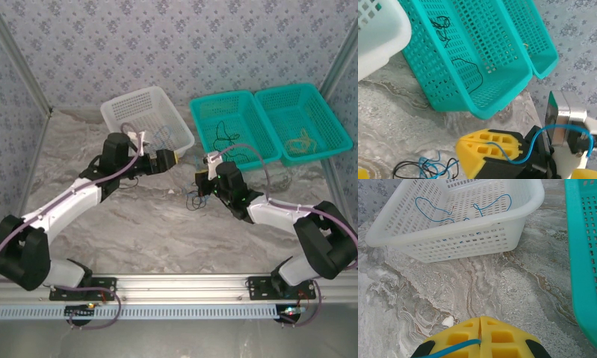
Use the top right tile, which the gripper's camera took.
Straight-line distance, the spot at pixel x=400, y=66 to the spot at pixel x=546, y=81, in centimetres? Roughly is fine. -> It comes to 54 cm.
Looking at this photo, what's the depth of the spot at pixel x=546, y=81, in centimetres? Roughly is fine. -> I'd say 73 cm.
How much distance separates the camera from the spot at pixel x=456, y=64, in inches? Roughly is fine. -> 17 in, roughly.
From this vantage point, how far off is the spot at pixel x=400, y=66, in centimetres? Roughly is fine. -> Close to 33 cm.
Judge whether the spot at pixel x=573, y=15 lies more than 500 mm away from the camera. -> yes
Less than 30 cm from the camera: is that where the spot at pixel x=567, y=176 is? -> yes
